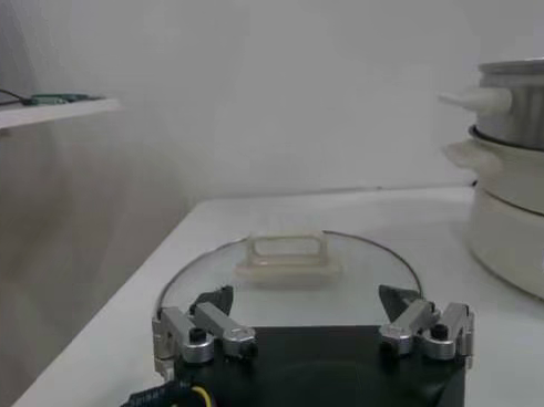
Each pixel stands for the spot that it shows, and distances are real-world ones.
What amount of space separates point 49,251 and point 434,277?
0.838m

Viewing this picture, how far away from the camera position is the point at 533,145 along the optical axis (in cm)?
30.8

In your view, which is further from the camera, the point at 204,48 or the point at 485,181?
the point at 204,48

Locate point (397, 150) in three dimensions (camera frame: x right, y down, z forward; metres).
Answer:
(0.237, -0.099, 0.677)

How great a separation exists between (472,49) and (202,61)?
0.475 m

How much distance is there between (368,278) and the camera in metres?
0.408

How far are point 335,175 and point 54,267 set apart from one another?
68.8 cm

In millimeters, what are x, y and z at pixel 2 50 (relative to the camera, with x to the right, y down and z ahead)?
(-518, -295, 721)

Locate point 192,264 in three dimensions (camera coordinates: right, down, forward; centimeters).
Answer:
(-10.5, 8.1, 48.5)

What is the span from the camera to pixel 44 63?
718mm

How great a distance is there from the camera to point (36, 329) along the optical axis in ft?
3.112

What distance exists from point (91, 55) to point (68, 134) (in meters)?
0.168

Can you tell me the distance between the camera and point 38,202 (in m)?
0.821

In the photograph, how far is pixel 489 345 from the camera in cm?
29.5

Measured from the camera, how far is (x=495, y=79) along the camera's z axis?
34.2cm

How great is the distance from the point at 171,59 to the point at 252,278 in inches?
18.23

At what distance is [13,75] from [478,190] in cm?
84.6

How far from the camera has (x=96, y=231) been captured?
826 millimetres

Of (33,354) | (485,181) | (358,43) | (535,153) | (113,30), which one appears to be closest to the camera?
(535,153)

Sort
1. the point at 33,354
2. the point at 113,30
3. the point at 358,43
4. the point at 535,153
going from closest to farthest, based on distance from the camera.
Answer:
the point at 535,153 < the point at 358,43 < the point at 113,30 < the point at 33,354

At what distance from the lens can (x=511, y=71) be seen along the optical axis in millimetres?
322

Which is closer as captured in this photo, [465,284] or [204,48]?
[465,284]

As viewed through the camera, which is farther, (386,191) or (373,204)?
(386,191)
